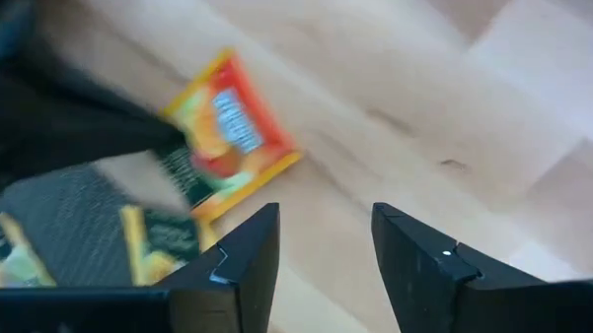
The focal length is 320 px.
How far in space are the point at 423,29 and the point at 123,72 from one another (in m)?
0.160

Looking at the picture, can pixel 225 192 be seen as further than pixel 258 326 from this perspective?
Yes

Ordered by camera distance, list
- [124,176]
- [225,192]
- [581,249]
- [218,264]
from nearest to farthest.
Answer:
[218,264]
[581,249]
[225,192]
[124,176]

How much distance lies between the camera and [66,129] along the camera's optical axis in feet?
0.468

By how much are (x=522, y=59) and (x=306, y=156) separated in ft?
0.324

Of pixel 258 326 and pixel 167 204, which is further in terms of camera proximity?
pixel 167 204

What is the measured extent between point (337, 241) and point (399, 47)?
97mm

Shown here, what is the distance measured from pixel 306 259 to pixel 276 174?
0.049 m

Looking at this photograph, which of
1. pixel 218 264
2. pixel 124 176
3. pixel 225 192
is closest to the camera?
pixel 218 264

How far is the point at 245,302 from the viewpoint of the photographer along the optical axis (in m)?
0.061

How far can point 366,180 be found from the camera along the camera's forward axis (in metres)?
0.153

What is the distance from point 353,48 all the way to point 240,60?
5.6 centimetres

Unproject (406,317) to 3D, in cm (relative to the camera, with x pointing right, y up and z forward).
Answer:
(2.8, -3.9, 8.2)

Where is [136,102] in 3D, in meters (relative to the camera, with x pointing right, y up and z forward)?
(-0.092, 0.037, 0.185)

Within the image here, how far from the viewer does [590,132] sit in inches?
4.79

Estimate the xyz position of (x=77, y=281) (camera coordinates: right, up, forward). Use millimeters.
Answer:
(-160, -84, 233)

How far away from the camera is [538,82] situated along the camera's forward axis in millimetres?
124

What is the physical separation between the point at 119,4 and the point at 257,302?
18.1 centimetres

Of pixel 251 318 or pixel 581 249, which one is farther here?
pixel 581 249

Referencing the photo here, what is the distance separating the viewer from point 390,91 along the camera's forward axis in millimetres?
142

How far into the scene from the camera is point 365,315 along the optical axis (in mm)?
168

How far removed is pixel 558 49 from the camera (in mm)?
119

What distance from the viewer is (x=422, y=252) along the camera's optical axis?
0.072 meters
